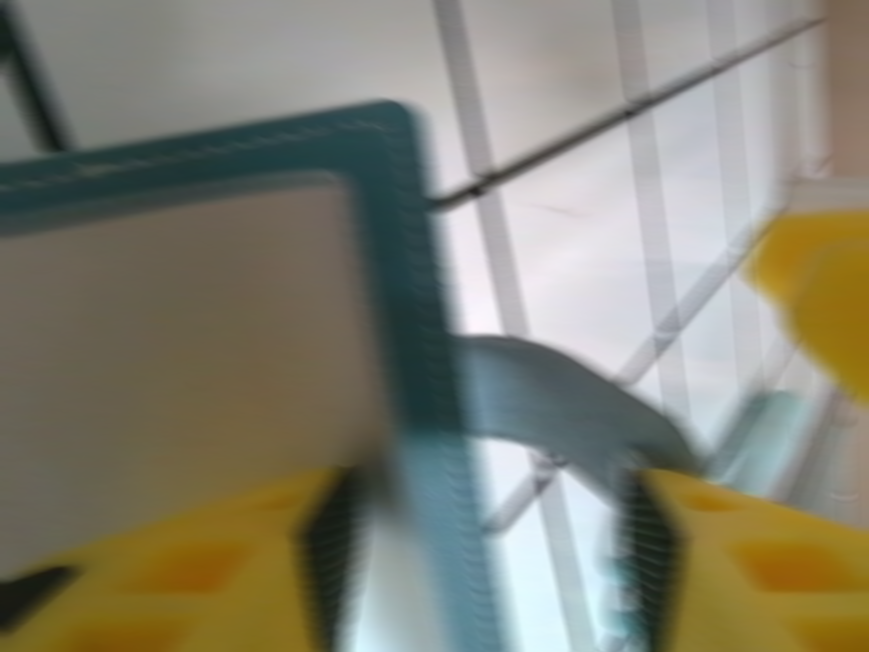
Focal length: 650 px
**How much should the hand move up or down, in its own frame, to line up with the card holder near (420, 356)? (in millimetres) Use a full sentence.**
In the wrist view, the vertical jog that puts the tool tip in line with the card holder near (420, 356) is 24 mm up.

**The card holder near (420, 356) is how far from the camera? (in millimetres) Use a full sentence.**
From the lens, the card holder near (420, 356) is about 84 mm away.

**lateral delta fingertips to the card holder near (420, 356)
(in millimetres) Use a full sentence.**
The TCP must translate sideways to align with the card holder near (420, 356), by 9 mm to the left.

